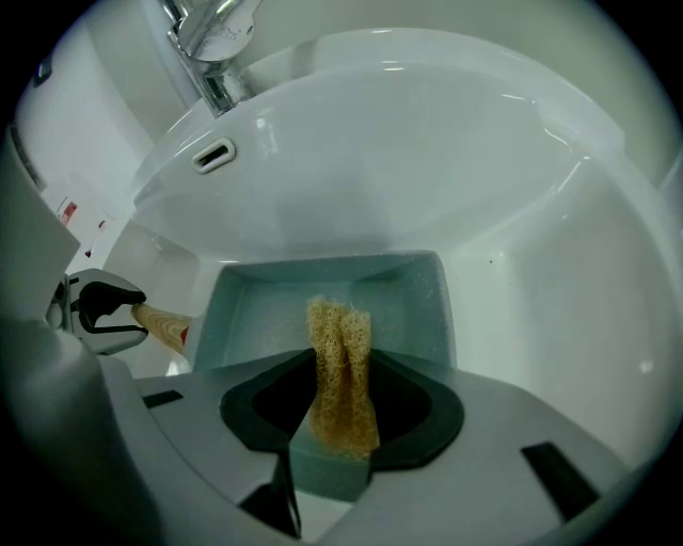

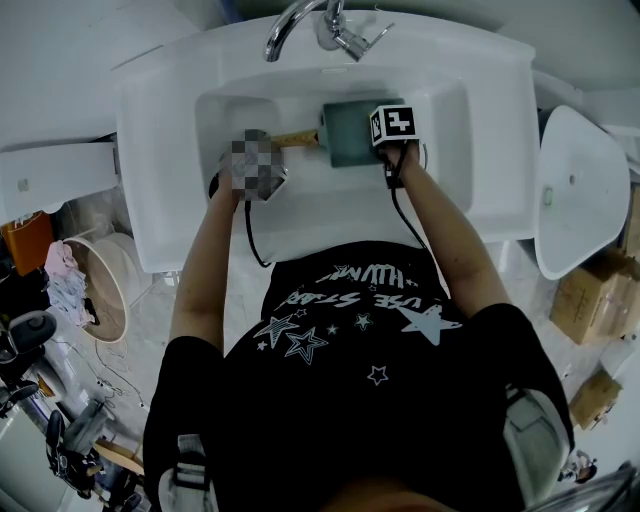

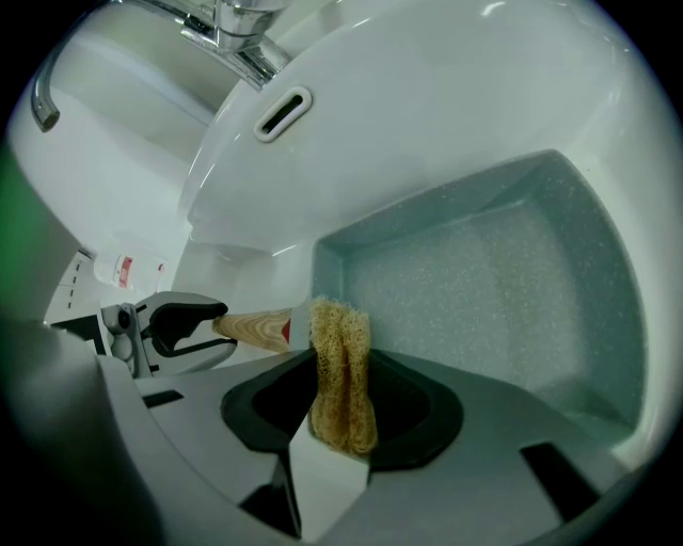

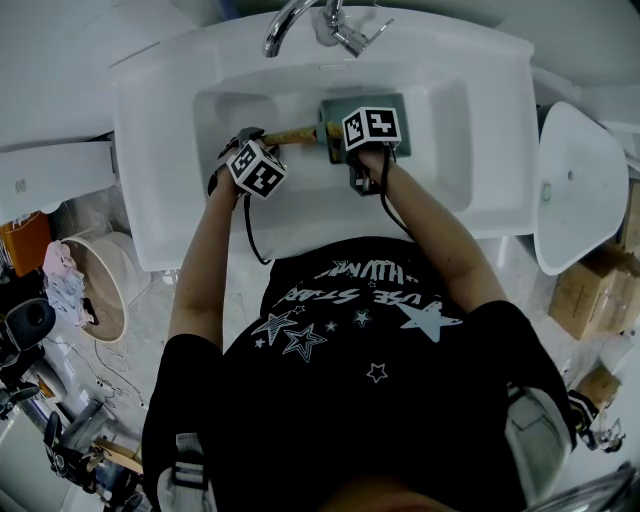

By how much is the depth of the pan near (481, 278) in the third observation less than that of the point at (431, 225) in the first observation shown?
21mm
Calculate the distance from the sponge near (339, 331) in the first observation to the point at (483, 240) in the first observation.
132mm
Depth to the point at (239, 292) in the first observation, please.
158mm
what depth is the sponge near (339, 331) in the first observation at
101mm
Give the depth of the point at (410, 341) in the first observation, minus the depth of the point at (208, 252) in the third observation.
-140mm
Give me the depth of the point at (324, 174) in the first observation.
96mm
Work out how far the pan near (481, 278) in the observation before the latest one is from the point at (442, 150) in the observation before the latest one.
91mm
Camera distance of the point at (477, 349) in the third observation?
80mm
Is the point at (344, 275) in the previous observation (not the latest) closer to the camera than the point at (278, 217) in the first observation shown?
nope
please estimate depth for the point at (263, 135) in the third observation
94mm
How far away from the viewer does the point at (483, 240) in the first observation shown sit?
105mm
